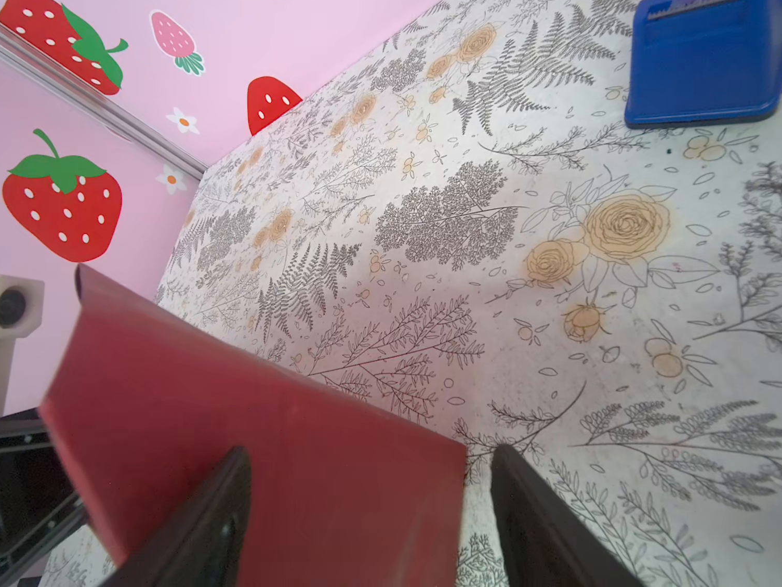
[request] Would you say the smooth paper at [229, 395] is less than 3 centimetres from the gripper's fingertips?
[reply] No.
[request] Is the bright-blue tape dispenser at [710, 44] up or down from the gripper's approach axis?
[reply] The gripper should go up.
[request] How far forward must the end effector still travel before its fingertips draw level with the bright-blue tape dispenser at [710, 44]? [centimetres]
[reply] Roughly 11.7 centimetres.
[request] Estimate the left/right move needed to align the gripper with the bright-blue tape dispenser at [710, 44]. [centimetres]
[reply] It's 15.3 centimetres to the right.
